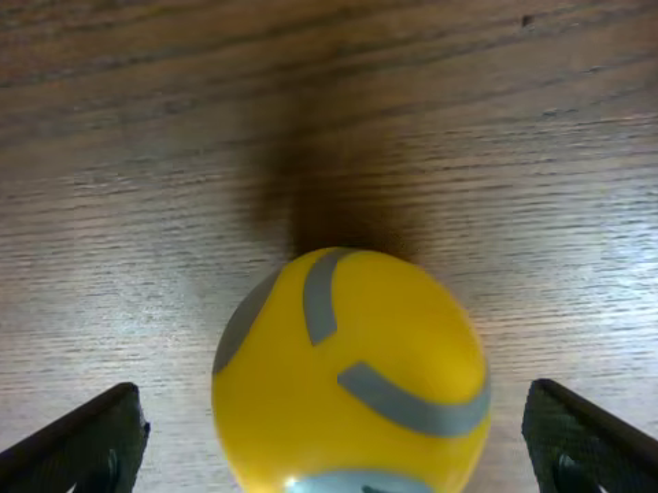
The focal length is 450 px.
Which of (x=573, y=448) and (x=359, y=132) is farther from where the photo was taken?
(x=359, y=132)

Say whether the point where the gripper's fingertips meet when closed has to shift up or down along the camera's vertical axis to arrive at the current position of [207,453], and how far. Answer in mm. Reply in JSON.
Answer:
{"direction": "down", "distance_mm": 41}

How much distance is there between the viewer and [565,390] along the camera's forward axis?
83mm

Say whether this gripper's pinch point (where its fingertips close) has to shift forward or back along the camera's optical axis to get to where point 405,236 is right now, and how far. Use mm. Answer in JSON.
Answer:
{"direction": "forward", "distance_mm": 17}

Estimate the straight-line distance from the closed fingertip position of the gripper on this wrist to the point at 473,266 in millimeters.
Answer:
51

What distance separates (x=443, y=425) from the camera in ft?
0.244

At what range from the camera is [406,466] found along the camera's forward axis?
0.233 feet

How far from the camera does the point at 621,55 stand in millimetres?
89

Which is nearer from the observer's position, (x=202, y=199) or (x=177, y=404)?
(x=202, y=199)

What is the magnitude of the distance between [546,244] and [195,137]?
0.295ft

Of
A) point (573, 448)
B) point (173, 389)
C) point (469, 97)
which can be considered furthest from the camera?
point (173, 389)

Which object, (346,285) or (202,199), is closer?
(346,285)

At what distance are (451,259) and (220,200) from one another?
6.1 cm

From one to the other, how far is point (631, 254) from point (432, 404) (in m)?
0.074

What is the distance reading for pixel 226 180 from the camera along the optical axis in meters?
0.109

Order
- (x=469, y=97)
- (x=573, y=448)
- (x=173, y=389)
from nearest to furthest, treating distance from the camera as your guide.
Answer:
(x=573, y=448)
(x=469, y=97)
(x=173, y=389)

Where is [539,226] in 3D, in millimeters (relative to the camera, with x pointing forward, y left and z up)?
(109, -52, 5)

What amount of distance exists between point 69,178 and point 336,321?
79 mm

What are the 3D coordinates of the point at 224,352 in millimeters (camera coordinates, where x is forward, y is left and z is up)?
(87, 20, -21)

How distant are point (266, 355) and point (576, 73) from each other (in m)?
0.085

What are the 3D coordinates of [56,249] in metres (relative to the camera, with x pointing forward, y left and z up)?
(0.122, 0.074, -0.001)

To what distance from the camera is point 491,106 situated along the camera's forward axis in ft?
0.315

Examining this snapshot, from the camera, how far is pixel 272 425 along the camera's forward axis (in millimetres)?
75

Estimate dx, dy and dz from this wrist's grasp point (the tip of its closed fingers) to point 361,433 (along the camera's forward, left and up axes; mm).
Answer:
(-24, -4, 4)

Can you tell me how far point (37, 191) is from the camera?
0.113 meters

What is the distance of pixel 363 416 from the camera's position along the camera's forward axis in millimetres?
72

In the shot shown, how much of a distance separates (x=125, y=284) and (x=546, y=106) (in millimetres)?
116
